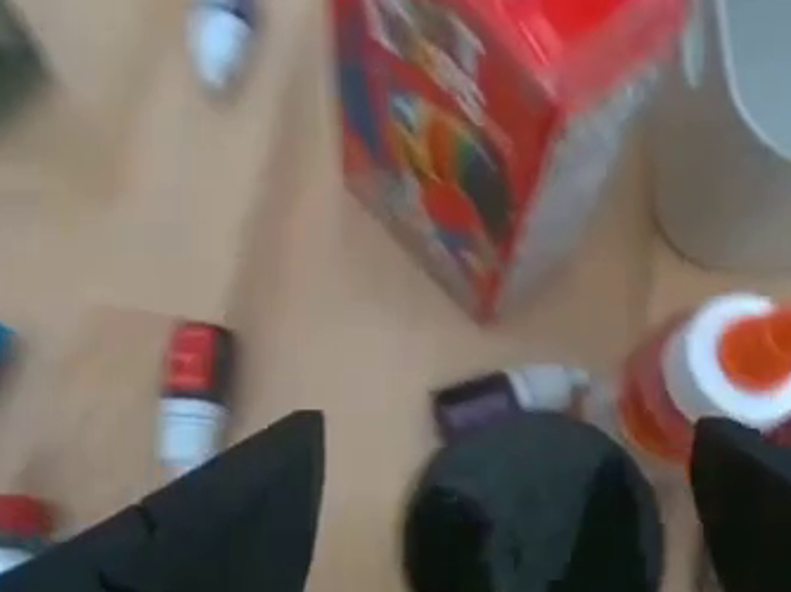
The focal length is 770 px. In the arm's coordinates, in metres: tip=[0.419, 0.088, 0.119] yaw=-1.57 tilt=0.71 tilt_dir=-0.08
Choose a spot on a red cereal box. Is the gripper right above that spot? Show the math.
Red cereal box: at (503, 55)
Where the gripper would land: (456, 520)
Gap right in the picture ≈ 0.000 m
Gap up in the picture ≈ 0.076 m
Picture right, in the arm's axes = (cos(yaw), sin(yaw)) = (cos(-1.57), sin(-1.57)) = (0.001, -1.000)
Picture up, in the arm's axes = (-sin(yaw), cos(yaw)) = (1.000, 0.001)
Move = gap right × picture right + gap up × picture up = 0.000 × (0.001, -1.000) + 0.076 × (1.000, 0.001) = (0.076, 0.000) m
Target = tip + move = (0.419, 0.088) + (0.076, 0.000) = (0.495, 0.088) m
Distance to move = √(0.076² + 0.000²) = 0.076 m
Lined up (within 0.02 m)? 0.076 ≥ 0.02, so no
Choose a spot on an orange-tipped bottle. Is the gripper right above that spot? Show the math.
Orange-tipped bottle: at (718, 368)
Where the gripper would land: (456, 520)
Gap right in the picture ≈ 0.047 m
Gap up in the picture ≈ 0.023 m
Picture right, in the arm's axes = (cos(yaw), sin(yaw)) = (cos(-1.57), sin(-1.57)) = (0.001, -1.000)
Picture up, in the arm's axes = (-sin(yaw), cos(yaw)) = (1.000, 0.001)
Move = gap right × picture right + gap up × picture up = 0.047 × (0.001, -1.000) + 0.023 × (1.000, 0.001) = (0.023, -0.047) m
Target = tip + move = (0.419, 0.088) + (0.023, -0.047) = (0.442, 0.041) m
Distance to move = √(0.023² + (-0.047)²) = 0.052 m
Lined up (within 0.02 m)? 0.052 ≥ 0.02, so no
